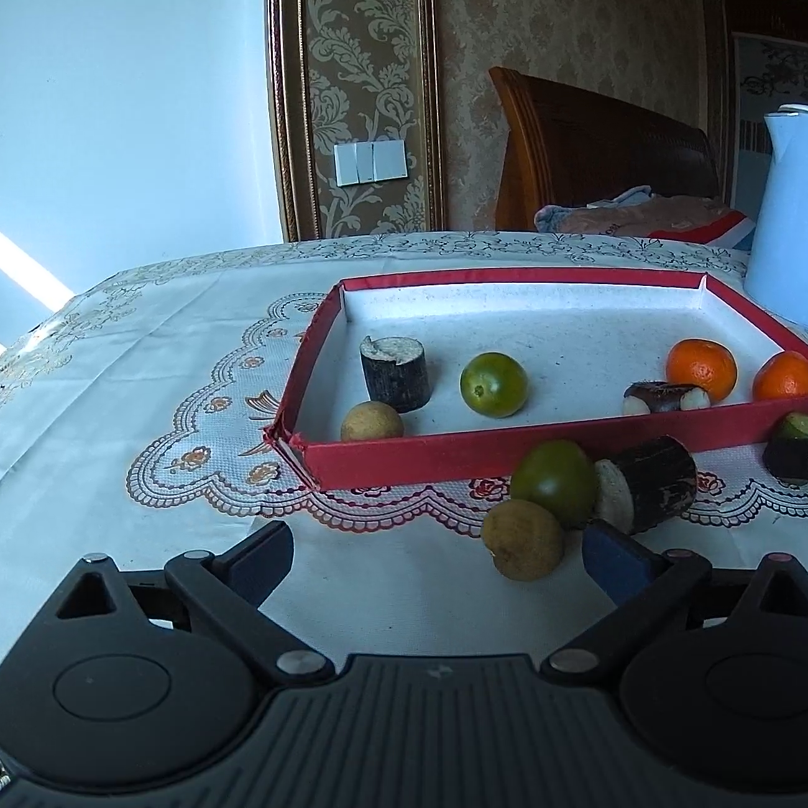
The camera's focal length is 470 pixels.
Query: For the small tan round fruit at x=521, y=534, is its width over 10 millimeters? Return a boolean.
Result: true
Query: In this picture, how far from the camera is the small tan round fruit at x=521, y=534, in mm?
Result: approximately 151 millimeters
